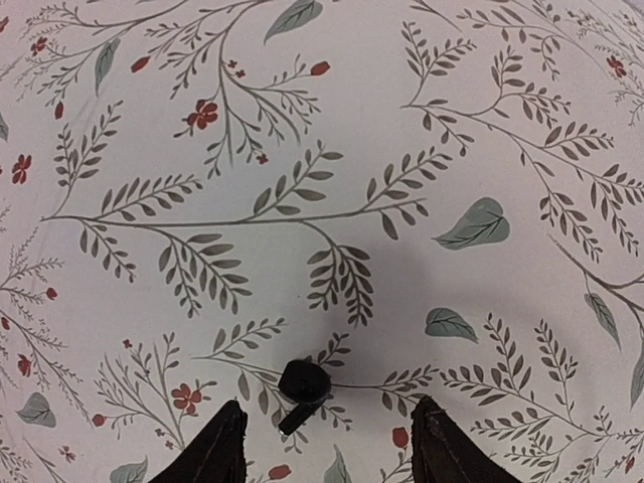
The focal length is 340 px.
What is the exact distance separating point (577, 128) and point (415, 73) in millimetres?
83

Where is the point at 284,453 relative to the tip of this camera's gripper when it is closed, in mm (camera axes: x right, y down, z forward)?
(-17, 31, 22)

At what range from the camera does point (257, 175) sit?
0.124m

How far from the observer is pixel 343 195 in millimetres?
123

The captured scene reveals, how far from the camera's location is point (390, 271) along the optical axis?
12.1 centimetres

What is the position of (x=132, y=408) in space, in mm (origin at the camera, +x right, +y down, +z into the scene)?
(-80, 71, 117)

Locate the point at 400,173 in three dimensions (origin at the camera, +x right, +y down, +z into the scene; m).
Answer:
(0.029, -0.024, 0.124)

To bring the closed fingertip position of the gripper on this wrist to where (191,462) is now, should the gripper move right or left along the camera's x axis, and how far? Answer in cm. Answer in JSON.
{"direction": "left", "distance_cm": 3.0}

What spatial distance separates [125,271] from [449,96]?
14.9 cm

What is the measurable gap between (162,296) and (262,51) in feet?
0.352

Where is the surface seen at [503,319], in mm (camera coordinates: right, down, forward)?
(70, 31, 119)

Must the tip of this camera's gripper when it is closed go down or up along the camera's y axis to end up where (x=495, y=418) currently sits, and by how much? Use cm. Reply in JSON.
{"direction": "down", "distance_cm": 2.1}

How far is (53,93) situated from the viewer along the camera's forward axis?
0.129 meters

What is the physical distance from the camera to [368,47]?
0.420 ft

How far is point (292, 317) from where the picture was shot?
120 mm

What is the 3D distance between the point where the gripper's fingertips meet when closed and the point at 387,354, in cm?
3.5

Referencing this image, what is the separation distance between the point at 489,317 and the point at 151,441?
0.485 ft

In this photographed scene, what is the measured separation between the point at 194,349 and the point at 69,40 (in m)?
0.178

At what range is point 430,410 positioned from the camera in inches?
3.21

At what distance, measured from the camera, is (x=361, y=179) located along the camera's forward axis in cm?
12.3

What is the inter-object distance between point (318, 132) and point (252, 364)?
0.295ft

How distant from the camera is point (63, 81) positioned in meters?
0.130
